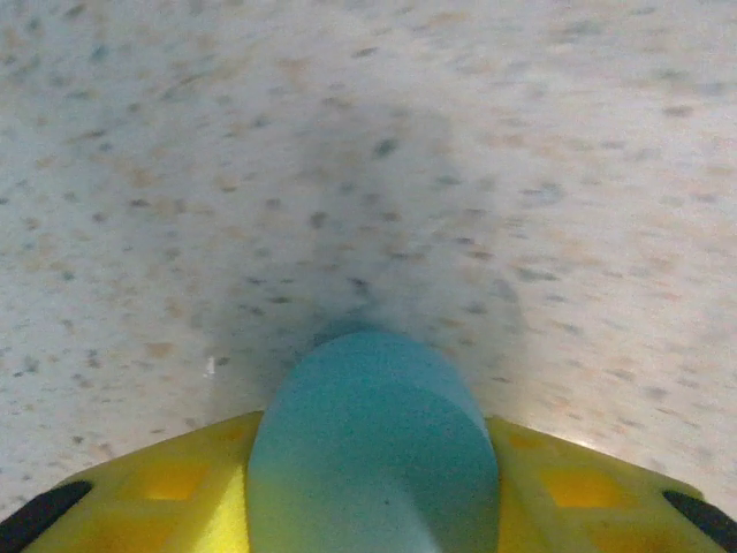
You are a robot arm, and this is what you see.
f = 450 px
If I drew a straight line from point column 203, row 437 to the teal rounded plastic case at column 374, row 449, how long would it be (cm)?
My estimate is 3.1 centimetres.
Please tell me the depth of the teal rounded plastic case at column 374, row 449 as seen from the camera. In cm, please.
6.3 centimetres.
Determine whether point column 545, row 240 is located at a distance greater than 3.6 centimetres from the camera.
Yes.
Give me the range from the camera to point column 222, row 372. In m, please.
Close to 0.094 metres.
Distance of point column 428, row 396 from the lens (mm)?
64 millimetres.
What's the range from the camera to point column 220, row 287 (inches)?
I'd estimate 3.5 inches.
